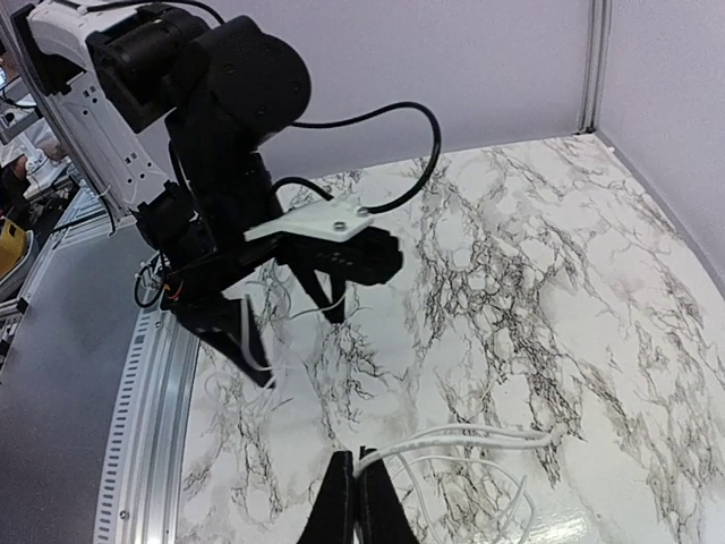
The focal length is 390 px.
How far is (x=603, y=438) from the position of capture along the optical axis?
1.001ft

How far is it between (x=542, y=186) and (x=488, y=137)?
0.680 feet

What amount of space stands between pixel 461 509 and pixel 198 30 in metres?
0.440

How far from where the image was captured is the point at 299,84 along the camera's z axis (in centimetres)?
19.4

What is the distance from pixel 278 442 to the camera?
37.9cm

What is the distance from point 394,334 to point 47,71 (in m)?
0.507

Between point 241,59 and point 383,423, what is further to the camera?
point 383,423

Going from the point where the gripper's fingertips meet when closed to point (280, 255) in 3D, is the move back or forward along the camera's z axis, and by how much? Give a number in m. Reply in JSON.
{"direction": "forward", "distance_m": 0.174}

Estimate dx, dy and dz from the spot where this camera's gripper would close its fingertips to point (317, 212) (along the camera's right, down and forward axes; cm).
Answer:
(-2.3, -8.7, 14.5)

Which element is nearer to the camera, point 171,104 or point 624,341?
point 171,104

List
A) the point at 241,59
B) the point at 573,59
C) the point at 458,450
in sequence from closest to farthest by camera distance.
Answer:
the point at 241,59
the point at 458,450
the point at 573,59

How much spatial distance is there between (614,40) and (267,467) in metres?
0.839

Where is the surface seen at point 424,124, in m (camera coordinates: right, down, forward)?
(0.132, -0.268, 0.682)

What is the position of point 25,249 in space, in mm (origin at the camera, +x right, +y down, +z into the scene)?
(-1249, -74, 1126)

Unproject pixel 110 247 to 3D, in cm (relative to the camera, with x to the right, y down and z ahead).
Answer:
(-49.6, -4.4, 69.4)

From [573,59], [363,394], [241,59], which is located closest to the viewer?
[241,59]

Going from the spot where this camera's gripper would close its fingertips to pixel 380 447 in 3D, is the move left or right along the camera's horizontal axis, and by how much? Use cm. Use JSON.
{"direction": "right", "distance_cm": 2.5}

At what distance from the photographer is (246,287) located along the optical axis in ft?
1.761

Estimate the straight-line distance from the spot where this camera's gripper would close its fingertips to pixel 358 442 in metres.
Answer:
0.296

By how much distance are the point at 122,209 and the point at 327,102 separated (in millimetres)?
500

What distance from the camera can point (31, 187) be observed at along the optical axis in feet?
3.367

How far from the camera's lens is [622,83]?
53.0cm

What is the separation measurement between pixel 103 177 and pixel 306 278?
0.634 m

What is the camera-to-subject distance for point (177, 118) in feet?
0.747

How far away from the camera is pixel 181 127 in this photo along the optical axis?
0.229m

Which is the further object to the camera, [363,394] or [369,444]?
[363,394]

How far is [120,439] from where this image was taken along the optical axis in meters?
0.408
